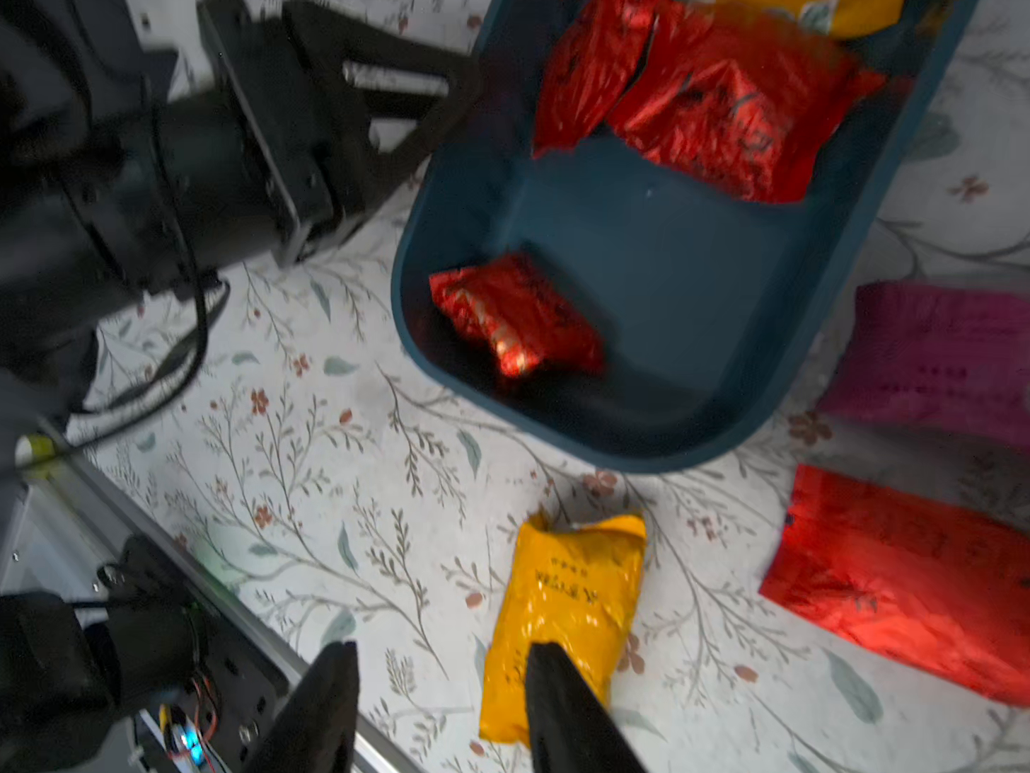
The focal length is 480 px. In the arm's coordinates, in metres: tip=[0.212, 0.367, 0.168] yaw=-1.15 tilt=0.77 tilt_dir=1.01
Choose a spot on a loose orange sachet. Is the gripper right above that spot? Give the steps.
Loose orange sachet: pixel (567, 604)
Going straight down, the gripper lands at: (584, 567)
Offset right in the image ≈ -0.007 m
Offset up in the image ≈ -0.014 m
Image right, in the arm's axes = (cos(yaw), sin(yaw)) = (cos(-1.15), sin(-1.15)) = (0.408, -0.913)
Image up, in the arm's axes = (-sin(yaw), cos(yaw)) = (0.913, 0.408)
Move = offset right × image right + offset up × image up = -0.007 × (0.408, -0.913) + (-0.014) × (0.913, 0.408) = (-0.016, 0.001) m
Goal = tip + move = (0.212, 0.367) + (-0.016, 0.001) = (0.196, 0.368) m
Distance to move = √((-0.016)² + 0.001²) = 0.016 m
Lined up (within 0.02 m)? 0.016 < 0.02, so yes
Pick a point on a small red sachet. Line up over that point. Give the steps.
Small red sachet: pixel (514, 322)
Going straight down, the gripper lands at: (584, 567)
Offset right in the image ≈ -0.026 m
Offset up in the image ≈ 0.100 m
Image right, in the arm's axes = (cos(yaw), sin(yaw)) = (cos(-1.15), sin(-1.15)) = (0.408, -0.913)
Image up, in the arm's axes = (-sin(yaw), cos(yaw)) = (0.913, 0.408)
Move = offset right × image right + offset up × image up = -0.026 × (0.408, -0.913) + 0.100 × (0.913, 0.408) = (0.081, 0.065) m
Goal = tip + move = (0.212, 0.367) + (0.081, 0.065) = (0.293, 0.432) m
Distance to move = √(0.081² + 0.065²) = 0.104 m
Lined up already (within 0.02 m)? 0.104 ≥ 0.02, so no
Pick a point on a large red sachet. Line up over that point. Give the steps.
Large red sachet: pixel (965, 590)
Going straight down, the gripper lands at: (584, 567)
Offset right in the image ≈ 0.120 m
Offset up in the image ≈ 0.002 m
Image right, in the arm's axes = (cos(yaw), sin(yaw)) = (cos(-1.15), sin(-1.15)) = (0.408, -0.913)
Image up, in the arm's axes = (-sin(yaw), cos(yaw)) = (0.913, 0.408)
Move = offset right × image right + offset up × image up = 0.120 × (0.408, -0.913) + 0.002 × (0.913, 0.408) = (0.051, -0.109) m
Goal = tip + move = (0.212, 0.367) + (0.051, -0.109) = (0.263, 0.258) m
Distance to move = √(0.051² + (-0.109)²) = 0.120 m
Lined up already (within 0.02 m)? 0.120 ≥ 0.02, so no
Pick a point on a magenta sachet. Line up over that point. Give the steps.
Magenta sachet: pixel (992, 375)
Going straight down, the gripper lands at: (584, 567)
Offset right in the image ≈ 0.128 m
Offset up in the image ≈ 0.066 m
Image right, in the arm's axes = (cos(yaw), sin(yaw)) = (cos(-1.15), sin(-1.15)) = (0.408, -0.913)
Image up, in the arm's axes = (-sin(yaw), cos(yaw)) = (0.913, 0.408)
Move = offset right × image right + offset up × image up = 0.128 × (0.408, -0.913) + 0.066 × (0.913, 0.408) = (0.112, -0.090) m
Goal = tip + move = (0.212, 0.367) + (0.112, -0.090) = (0.324, 0.277) m
Distance to move = √(0.112² + (-0.090)²) = 0.144 m
Lined up already (within 0.02 m)? 0.144 ≥ 0.02, so no
